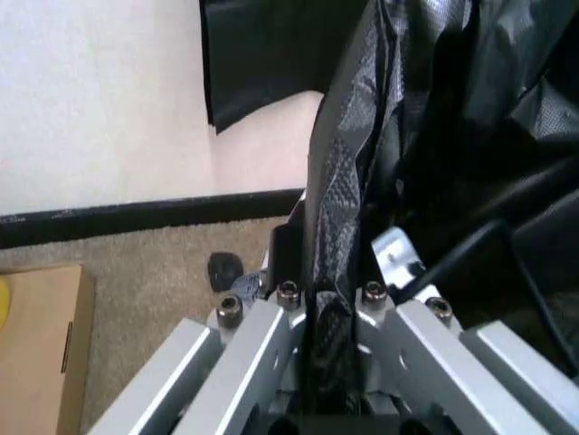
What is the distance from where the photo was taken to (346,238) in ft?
0.30

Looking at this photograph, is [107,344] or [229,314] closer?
[229,314]

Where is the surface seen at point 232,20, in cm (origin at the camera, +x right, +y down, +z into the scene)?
(-5.7, -15.4, 30.2)

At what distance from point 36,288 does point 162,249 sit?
0.17 m

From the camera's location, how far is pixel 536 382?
6.4 cm

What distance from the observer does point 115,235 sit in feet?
1.66

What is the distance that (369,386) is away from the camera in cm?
9.4

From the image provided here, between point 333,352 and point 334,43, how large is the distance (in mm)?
368

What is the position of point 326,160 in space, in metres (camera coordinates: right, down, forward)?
(0.013, -0.015, 0.098)

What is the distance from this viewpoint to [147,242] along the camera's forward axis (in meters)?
0.52

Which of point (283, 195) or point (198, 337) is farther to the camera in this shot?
point (283, 195)

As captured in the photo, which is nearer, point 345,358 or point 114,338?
point 345,358

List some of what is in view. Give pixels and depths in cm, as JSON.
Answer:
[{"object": "bag", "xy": [348, 181], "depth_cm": 9.3}]

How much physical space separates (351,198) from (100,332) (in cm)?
47.1

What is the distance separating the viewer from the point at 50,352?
1.170ft

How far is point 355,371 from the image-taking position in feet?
0.31

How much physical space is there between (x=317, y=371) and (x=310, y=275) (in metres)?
0.02

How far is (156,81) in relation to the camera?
0.38 meters
